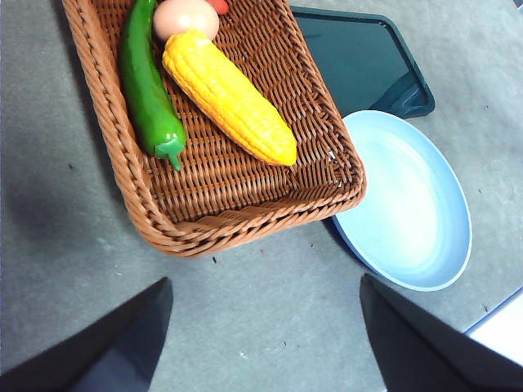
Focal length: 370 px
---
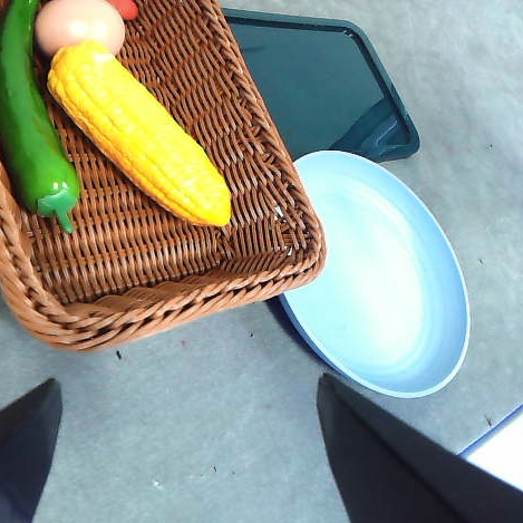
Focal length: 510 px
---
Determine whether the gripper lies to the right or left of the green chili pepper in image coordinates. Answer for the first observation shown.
right
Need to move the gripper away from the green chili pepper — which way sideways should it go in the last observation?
right
